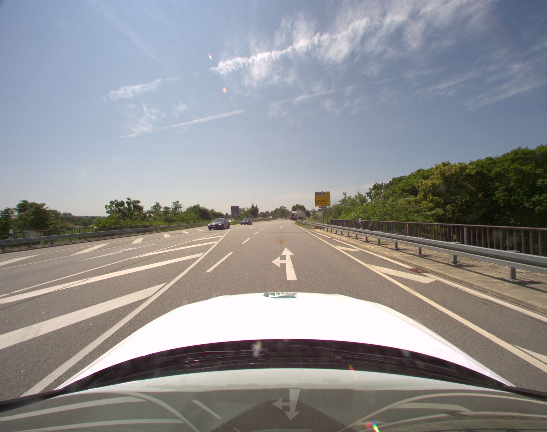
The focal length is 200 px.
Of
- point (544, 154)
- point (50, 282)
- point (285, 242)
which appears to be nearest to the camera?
point (50, 282)

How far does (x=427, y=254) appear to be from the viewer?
6.89 metres

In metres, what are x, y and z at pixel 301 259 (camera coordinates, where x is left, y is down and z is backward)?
(-0.84, 1.52, -7.01)

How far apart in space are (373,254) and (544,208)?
26666 mm

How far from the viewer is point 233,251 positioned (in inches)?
354

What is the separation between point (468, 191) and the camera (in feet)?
84.2

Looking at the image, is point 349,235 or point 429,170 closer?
point 349,235

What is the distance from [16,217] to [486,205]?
244 ft

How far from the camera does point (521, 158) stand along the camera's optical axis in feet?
76.5

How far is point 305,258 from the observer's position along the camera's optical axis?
724 centimetres

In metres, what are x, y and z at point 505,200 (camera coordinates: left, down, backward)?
(-26.53, -1.59, -23.77)

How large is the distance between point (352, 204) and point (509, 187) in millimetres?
19223

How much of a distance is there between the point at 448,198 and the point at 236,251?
31205 millimetres

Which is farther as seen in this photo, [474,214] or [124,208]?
[124,208]

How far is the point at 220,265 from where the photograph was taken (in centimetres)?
626

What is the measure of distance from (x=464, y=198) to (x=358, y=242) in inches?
971

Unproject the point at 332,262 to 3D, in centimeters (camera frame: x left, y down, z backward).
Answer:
(-177, 150, -655)

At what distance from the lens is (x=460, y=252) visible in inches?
199

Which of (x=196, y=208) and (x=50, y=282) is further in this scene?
(x=196, y=208)

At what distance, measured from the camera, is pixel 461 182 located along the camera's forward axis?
27381 mm

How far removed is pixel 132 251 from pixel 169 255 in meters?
3.28

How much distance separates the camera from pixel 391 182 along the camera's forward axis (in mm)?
61725

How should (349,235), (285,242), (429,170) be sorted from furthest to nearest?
(429,170), (349,235), (285,242)
